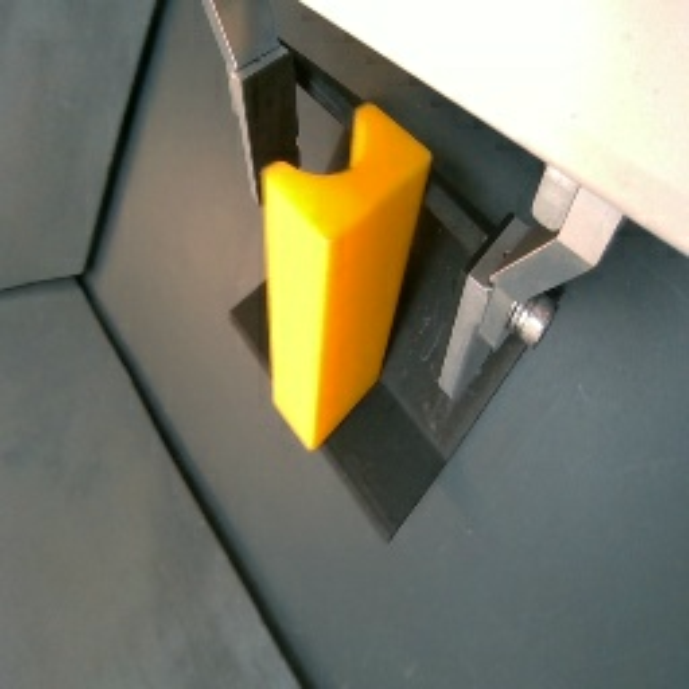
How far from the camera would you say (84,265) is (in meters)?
0.350

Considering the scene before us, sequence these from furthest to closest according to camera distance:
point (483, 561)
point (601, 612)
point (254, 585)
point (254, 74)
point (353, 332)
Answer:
point (254, 585), point (483, 561), point (601, 612), point (353, 332), point (254, 74)

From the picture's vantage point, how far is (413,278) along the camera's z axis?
0.658ft

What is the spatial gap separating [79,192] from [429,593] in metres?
0.328

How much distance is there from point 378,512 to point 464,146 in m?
0.130

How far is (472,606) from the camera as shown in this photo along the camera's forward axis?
0.672 feet

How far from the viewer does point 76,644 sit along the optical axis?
26.4 centimetres

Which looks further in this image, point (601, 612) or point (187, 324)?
point (187, 324)

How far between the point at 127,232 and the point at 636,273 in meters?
0.328

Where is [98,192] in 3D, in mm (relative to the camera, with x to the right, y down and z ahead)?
(-186, -89, 324)

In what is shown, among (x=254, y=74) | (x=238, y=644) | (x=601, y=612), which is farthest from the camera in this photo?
(x=238, y=644)

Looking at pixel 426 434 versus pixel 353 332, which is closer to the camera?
pixel 353 332

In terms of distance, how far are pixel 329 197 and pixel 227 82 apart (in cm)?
18.2

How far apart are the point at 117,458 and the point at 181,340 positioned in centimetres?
8.1

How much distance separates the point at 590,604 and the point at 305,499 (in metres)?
0.149

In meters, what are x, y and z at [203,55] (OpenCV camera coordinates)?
(-0.087, -0.141, 0.270)

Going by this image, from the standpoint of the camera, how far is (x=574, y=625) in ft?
0.595

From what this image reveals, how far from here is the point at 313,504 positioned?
25.2 centimetres

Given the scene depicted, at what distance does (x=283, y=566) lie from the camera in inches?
10.54

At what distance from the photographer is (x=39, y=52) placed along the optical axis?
0.284 m

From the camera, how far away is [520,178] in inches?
7.05

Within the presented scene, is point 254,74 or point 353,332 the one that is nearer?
point 254,74

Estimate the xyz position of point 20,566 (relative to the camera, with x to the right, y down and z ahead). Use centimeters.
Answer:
(-21.3, 11.2, 28.1)
